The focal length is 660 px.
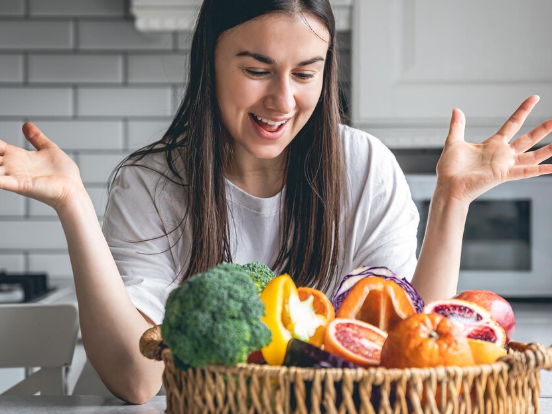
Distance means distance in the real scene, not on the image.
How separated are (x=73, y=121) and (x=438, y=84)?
120 centimetres

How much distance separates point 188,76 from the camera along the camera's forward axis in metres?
1.20

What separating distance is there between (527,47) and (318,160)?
108 centimetres

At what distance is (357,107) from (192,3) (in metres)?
0.58

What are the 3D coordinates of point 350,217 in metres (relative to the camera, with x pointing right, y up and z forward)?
(0.14, -0.02, 1.22)

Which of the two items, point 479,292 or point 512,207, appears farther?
point 512,207

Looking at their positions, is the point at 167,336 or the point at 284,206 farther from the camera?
the point at 284,206

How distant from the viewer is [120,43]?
87.2 inches

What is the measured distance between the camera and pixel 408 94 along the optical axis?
1.96 meters

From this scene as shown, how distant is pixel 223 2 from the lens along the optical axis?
107 cm

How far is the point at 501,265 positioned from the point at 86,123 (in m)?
1.42

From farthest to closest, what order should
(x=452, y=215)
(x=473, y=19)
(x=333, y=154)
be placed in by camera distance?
(x=473, y=19)
(x=333, y=154)
(x=452, y=215)

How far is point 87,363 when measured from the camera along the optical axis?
1.40 meters

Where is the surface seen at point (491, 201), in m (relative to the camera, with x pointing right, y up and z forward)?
(0.66, 0.02, 2.03)

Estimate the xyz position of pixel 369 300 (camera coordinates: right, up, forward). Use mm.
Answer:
(87, -87, 620)

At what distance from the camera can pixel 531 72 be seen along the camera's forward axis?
1.95m

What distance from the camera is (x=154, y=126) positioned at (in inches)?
88.2

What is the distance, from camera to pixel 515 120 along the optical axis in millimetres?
985

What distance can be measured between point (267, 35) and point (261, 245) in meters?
0.40

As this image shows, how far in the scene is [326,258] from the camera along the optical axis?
3.79 ft

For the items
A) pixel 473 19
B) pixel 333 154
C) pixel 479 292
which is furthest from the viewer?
pixel 473 19

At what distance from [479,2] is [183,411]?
171cm

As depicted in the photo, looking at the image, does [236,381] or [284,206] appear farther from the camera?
[284,206]
